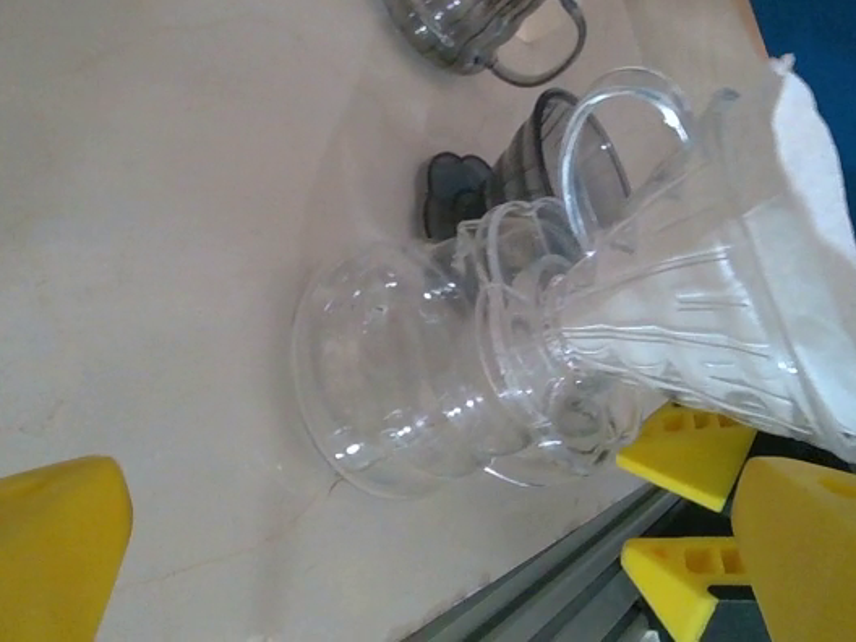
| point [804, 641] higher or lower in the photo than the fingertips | Lower. |
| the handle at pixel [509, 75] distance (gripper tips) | 0.362 m. |
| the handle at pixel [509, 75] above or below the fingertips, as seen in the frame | Above. |
